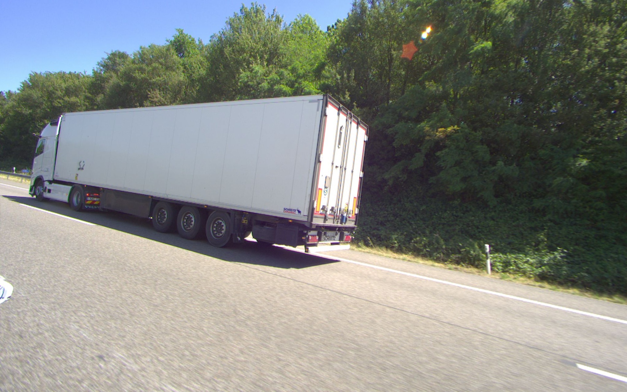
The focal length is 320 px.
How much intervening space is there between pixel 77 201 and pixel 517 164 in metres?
19.6

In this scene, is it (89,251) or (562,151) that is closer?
(89,251)

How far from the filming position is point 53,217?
428 inches

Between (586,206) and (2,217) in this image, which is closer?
(2,217)

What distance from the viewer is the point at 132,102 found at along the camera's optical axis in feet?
110

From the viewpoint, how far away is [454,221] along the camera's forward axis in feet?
49.7

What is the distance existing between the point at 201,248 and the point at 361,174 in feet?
15.2

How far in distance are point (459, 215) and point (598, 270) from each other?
5.29m

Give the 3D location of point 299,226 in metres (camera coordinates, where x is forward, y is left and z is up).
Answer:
(8.16, 0.38, -0.53)

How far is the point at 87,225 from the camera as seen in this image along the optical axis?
32.7 feet

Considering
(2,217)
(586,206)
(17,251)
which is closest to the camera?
(17,251)

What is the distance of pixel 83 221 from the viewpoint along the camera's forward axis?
1080cm

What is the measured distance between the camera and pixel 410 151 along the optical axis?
1872cm

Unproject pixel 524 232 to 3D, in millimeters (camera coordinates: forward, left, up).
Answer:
(13790, -8960, -1119)

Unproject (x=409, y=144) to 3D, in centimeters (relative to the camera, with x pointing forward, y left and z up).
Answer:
(1831, -535, 330)

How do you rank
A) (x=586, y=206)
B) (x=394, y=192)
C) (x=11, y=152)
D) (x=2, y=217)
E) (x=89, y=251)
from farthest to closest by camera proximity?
1. (x=11, y=152)
2. (x=394, y=192)
3. (x=586, y=206)
4. (x=2, y=217)
5. (x=89, y=251)

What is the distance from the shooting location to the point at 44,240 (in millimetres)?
7069

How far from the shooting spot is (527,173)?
1529cm

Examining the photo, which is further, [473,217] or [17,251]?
[473,217]

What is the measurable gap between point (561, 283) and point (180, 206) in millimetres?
12849

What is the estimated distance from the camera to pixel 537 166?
15.0 m

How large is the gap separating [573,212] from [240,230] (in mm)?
14079

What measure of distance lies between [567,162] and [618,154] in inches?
68.3
